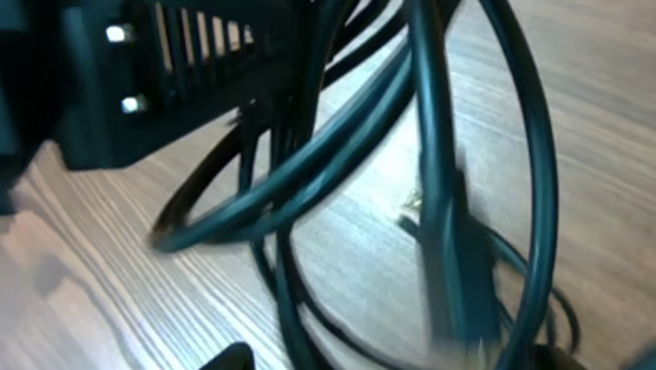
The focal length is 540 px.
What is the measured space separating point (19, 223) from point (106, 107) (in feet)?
1.952

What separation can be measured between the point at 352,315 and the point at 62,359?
32.5cm

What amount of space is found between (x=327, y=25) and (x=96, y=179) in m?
0.518

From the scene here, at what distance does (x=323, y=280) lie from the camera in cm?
44.6

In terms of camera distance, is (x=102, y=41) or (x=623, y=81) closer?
(x=102, y=41)

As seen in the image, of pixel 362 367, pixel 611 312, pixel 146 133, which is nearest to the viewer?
pixel 146 133

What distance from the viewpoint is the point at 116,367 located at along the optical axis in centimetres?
53.6

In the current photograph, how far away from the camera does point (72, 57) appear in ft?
0.487

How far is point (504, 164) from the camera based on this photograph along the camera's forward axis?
15.42 inches

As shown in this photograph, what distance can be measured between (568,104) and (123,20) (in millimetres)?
325

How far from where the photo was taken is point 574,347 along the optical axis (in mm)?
337

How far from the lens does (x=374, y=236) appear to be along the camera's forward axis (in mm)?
432

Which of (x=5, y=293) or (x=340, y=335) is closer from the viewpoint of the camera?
(x=340, y=335)

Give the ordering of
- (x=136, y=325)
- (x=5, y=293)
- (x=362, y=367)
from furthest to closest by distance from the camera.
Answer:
1. (x=5, y=293)
2. (x=136, y=325)
3. (x=362, y=367)

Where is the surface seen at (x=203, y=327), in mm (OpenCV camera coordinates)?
(-107, 124, 496)

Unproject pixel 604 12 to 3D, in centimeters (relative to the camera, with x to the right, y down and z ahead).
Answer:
(20.8, -13.0, 38.0)

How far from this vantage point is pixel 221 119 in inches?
21.64

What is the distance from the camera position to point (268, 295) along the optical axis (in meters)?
0.469

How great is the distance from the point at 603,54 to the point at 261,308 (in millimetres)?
338

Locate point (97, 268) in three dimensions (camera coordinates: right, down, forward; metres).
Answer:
(-0.229, 0.084, 0.584)

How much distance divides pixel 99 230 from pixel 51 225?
0.264ft

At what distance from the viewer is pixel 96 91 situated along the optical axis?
0.500 feet

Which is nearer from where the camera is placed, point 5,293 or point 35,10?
point 35,10
